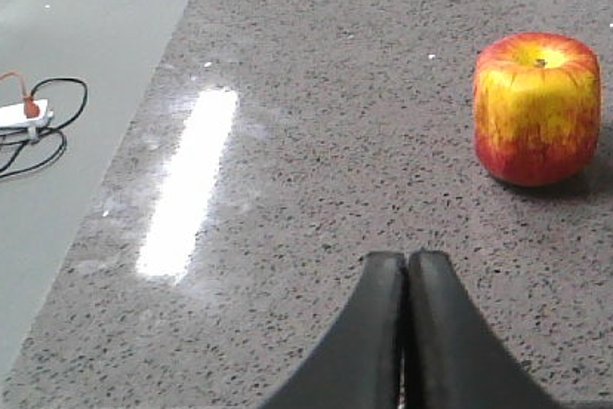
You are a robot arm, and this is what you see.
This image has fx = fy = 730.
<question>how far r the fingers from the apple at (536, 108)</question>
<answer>About 231 mm straight-line.</answer>
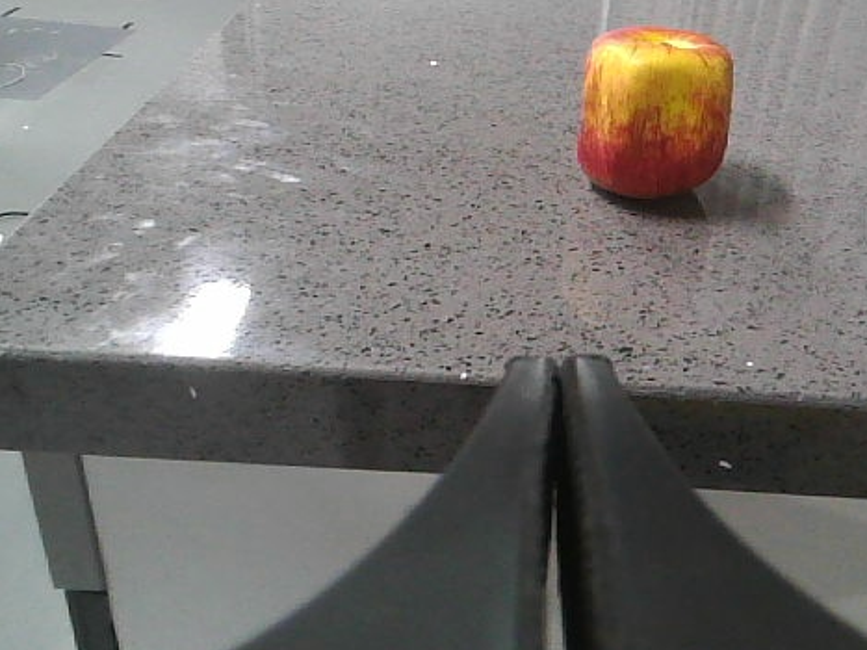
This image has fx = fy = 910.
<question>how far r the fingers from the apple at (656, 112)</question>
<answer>About 253 mm straight-line.</answer>
